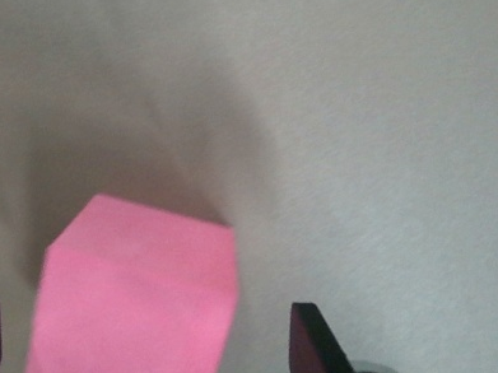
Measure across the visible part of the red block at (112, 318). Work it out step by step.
True size ≈ 5.5 cm
Endpoints: (37, 300), (223, 346)
Size in pixels = √((223 - 37)² + (346 - 300)²) = 192 px
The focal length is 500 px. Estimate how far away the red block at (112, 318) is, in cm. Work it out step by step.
Depth = focal length · true size / size in pixels = 500 · 5.5 / 192 = 14.3 cm
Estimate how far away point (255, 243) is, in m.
0.20
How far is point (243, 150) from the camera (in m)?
0.20
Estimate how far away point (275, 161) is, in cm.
19.9
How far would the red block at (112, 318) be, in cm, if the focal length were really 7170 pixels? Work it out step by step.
Depth = focal length · true size / size in pixels = 7170 · 5.5 / 192 = 205.4 cm
